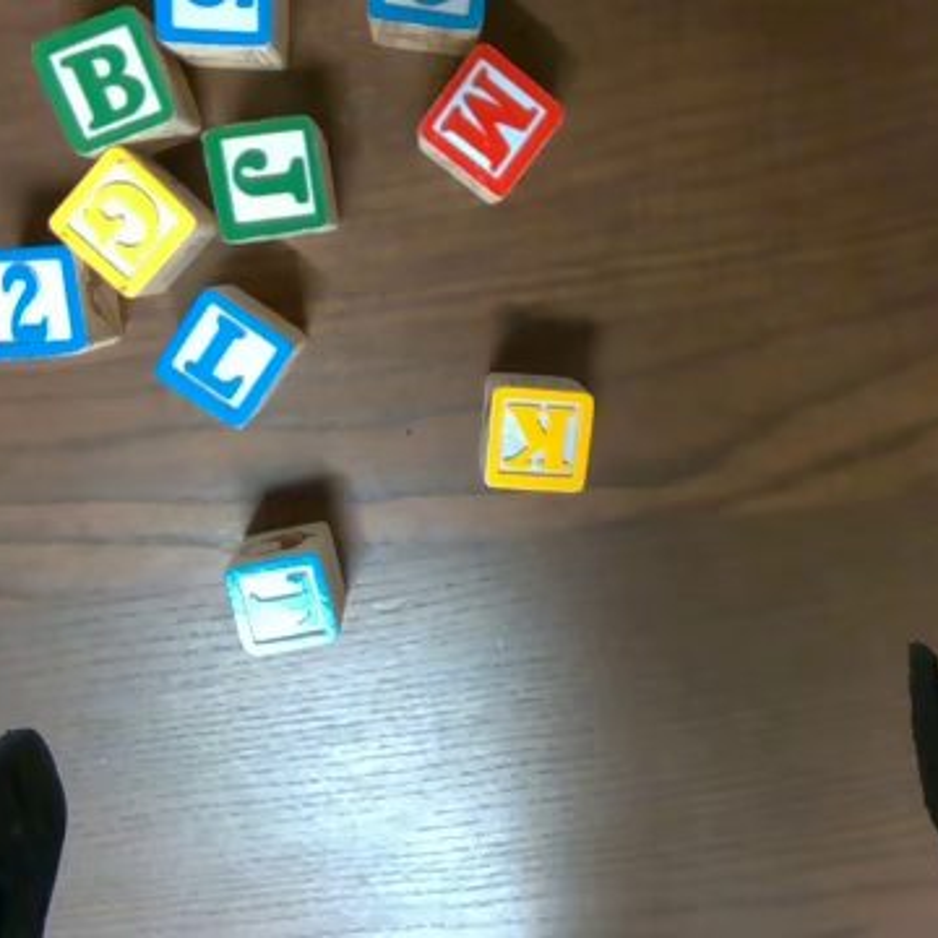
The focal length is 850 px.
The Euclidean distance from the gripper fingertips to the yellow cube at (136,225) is 7.5 inches.
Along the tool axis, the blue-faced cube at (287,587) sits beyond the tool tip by 5.8 inches.
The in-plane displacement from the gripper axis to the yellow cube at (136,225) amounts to 3.5 inches left and 1.4 inches up.
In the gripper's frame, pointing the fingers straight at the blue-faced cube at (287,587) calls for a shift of 2.1 inches left and 2.8 inches down.
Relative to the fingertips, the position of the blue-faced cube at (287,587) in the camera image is higher.
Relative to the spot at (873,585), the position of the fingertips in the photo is lower.
